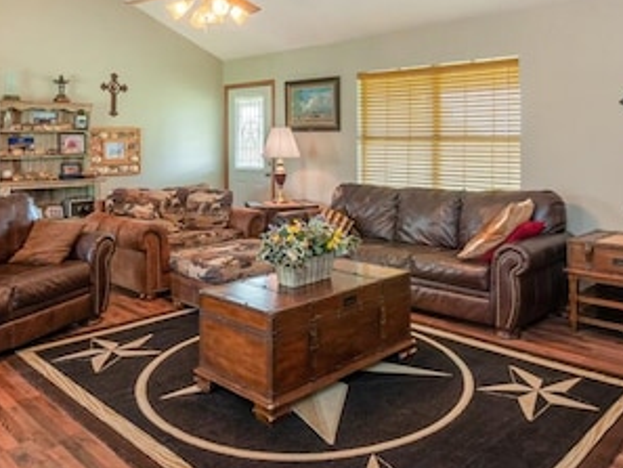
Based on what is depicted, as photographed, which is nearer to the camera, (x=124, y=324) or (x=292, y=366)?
(x=292, y=366)

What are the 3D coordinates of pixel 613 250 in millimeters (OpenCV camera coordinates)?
(1996, 84, 3947)

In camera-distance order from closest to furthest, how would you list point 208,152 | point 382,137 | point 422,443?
1. point 422,443
2. point 382,137
3. point 208,152

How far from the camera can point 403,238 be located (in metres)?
5.27

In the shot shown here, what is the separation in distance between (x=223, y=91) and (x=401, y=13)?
3.12 m

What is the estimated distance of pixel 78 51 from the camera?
6.23 m

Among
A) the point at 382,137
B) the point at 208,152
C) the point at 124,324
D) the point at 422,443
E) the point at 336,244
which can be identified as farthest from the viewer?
the point at 208,152

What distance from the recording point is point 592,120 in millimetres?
4486

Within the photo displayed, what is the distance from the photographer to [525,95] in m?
4.81

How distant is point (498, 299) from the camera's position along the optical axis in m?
4.08

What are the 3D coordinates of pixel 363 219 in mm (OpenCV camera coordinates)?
(491, -173, 5544)

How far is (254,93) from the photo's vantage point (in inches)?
284

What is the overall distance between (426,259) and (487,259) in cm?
47

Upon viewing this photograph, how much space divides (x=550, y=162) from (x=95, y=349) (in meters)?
3.67

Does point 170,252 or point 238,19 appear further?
point 170,252

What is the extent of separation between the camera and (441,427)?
2.94 m

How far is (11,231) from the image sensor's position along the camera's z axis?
4.43m

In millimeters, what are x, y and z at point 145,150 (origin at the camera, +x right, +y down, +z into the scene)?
(-1968, -1034, 6960)

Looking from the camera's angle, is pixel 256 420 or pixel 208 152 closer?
pixel 256 420

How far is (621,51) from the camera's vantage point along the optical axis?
423cm

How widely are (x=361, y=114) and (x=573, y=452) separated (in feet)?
13.4

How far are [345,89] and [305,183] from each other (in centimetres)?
123

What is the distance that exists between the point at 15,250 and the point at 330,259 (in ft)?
8.18
